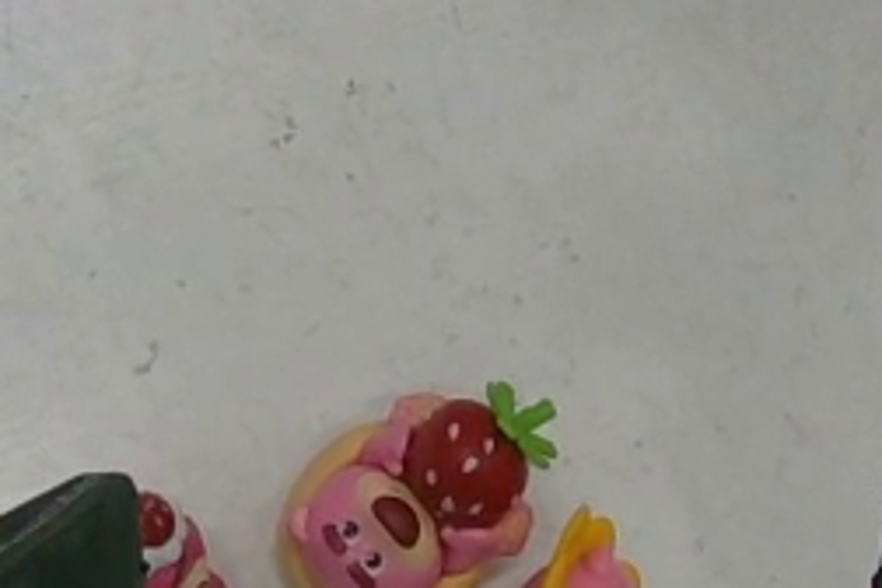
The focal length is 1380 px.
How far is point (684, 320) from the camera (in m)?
0.422
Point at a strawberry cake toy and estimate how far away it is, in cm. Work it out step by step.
Location: (404, 509)
Edge pixels: (358, 428), (485, 568)
Apparent span = √((485 − 358)² + (568 − 428)²) = 189 px
Physical span ≈ 4.8 cm
Depth = focal length × physical span / apparent span = 1380 × 4.8 / 189 = 35.0 cm
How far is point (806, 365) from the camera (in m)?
0.433
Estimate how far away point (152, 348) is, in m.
0.361
